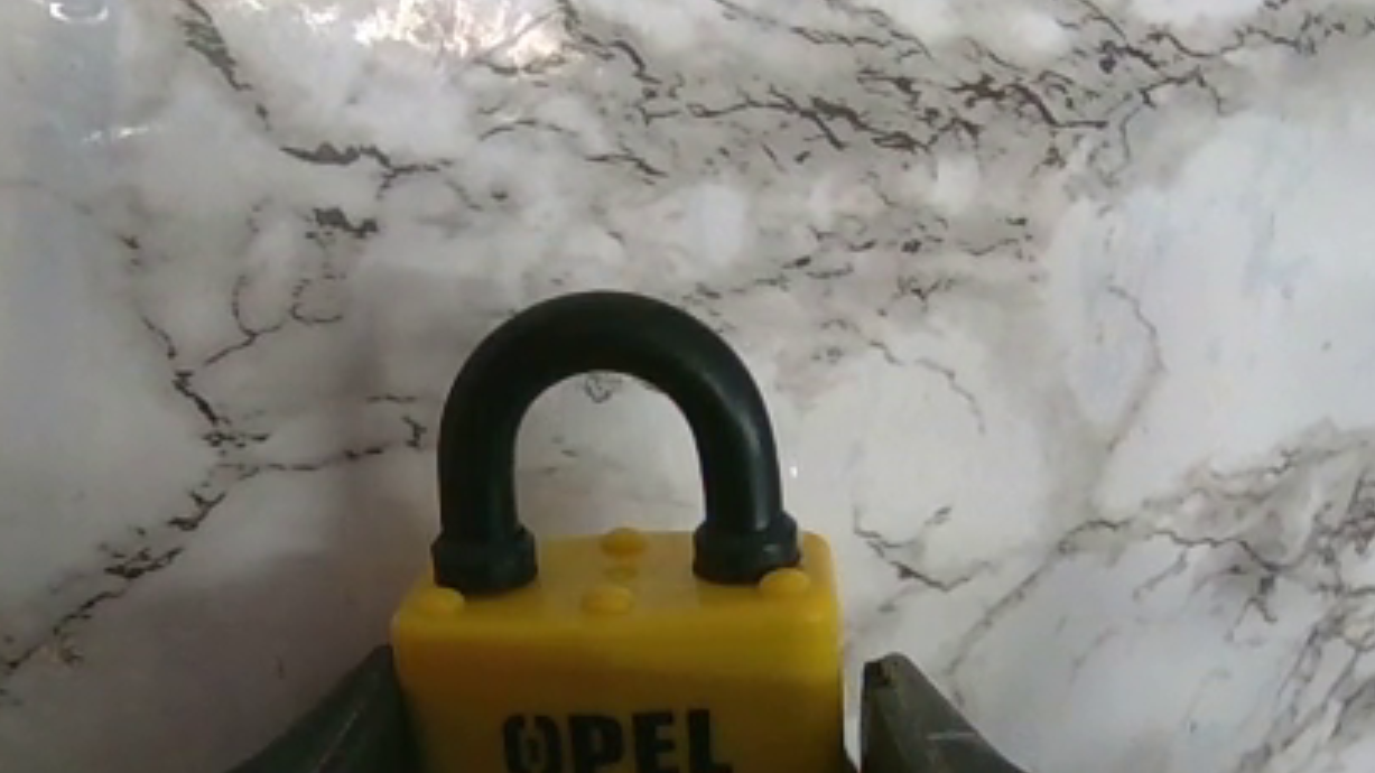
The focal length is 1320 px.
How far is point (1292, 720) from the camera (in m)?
0.294
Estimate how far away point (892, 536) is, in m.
0.196
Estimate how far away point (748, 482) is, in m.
0.126
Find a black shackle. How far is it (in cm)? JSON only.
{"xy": [640, 337], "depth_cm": 12.2}
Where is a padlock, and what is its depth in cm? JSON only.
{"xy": [623, 694], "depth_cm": 12.3}
